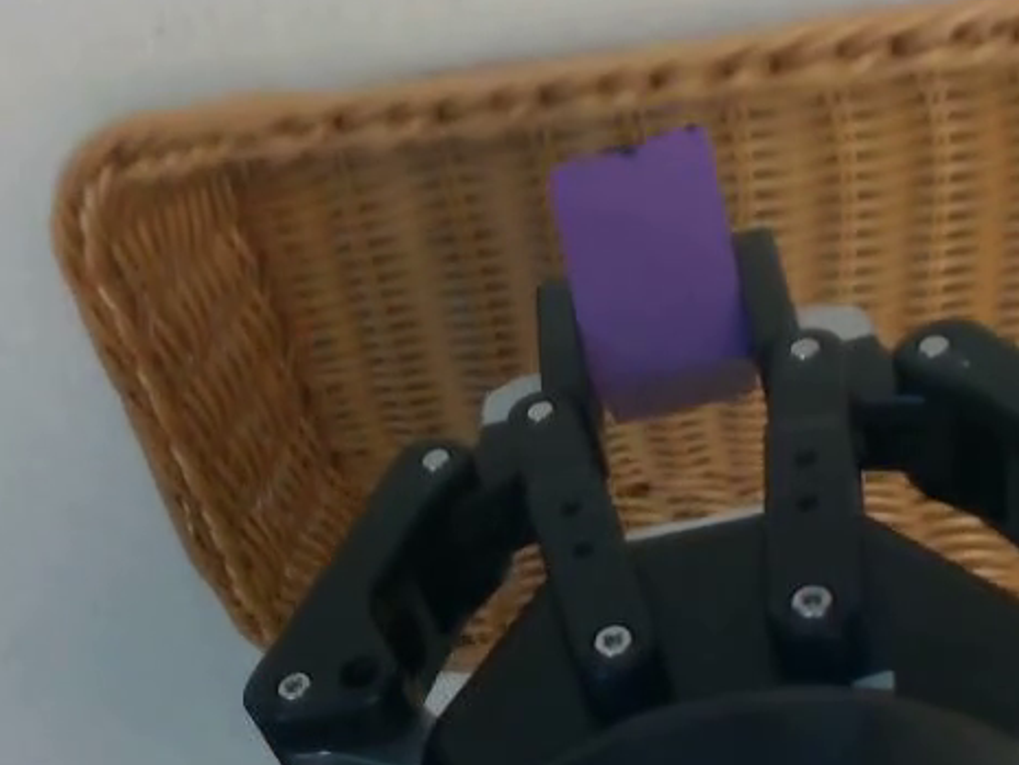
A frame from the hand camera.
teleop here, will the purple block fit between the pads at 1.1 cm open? no
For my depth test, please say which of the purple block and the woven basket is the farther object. the woven basket
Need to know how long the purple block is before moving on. 4 cm
